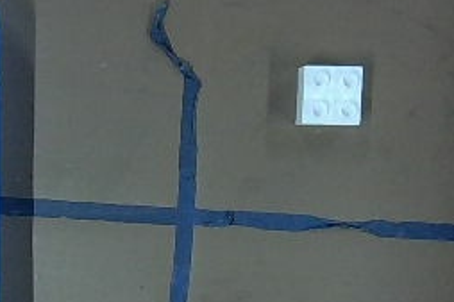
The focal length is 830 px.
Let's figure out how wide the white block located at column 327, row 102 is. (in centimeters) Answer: 3.5cm
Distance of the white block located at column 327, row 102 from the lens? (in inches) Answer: 17.6in
